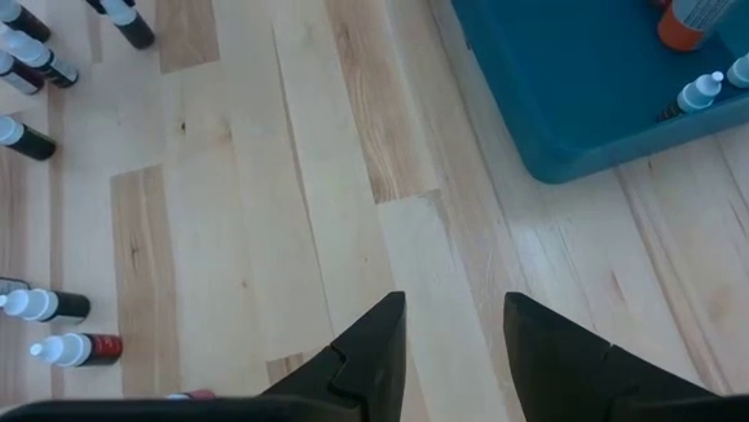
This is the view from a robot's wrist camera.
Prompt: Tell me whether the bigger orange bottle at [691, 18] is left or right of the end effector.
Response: right

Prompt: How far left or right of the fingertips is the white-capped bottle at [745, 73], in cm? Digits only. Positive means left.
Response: -19

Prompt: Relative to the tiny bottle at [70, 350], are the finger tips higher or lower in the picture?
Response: higher

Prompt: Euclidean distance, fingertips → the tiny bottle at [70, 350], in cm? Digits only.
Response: 23

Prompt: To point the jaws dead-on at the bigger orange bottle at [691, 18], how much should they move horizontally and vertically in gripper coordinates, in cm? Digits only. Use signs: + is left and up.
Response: [-17, 9]

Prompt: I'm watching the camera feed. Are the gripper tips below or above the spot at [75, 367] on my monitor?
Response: above

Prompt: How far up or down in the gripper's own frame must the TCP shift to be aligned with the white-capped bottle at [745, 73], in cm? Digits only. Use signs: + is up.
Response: 6

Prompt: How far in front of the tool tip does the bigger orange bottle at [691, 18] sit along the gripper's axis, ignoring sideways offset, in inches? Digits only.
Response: 8

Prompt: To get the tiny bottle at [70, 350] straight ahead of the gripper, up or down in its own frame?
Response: down

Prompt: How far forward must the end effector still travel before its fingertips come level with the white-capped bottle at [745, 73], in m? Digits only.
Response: 0.17

